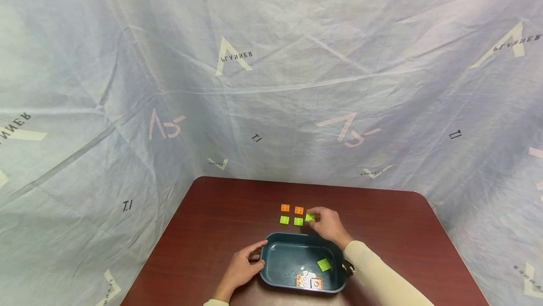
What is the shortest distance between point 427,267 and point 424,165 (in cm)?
37.1

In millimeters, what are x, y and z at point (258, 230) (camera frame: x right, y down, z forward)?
(-46, 316, 741)

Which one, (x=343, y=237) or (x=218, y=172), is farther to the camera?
(x=218, y=172)

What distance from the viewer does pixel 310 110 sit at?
563 millimetres

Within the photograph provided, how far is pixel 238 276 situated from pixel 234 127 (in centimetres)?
46.3

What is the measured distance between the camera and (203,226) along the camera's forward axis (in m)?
0.765

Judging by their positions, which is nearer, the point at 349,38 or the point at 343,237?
the point at 349,38

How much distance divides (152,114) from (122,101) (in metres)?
0.130

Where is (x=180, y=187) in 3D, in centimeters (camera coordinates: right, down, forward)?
(-36.4, 15.4, 80.8)

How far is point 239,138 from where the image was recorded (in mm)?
683

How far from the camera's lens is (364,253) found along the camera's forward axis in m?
0.465

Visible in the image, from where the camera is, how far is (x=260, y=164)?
799 millimetres

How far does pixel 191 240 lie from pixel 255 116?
53.6 centimetres

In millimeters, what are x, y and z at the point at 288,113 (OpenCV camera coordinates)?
(51, -125, 572)

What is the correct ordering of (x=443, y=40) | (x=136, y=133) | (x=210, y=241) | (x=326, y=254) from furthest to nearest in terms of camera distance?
(x=210, y=241), (x=326, y=254), (x=136, y=133), (x=443, y=40)

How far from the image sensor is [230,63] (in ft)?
1.623

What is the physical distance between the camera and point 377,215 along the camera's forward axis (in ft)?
2.542

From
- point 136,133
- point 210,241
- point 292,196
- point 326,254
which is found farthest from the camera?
point 292,196

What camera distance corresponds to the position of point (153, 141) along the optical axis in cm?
59.9

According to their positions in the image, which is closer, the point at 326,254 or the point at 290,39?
the point at 290,39

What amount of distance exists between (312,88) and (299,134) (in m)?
0.168

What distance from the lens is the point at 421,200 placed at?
2.718 feet

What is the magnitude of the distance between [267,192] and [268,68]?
0.591m
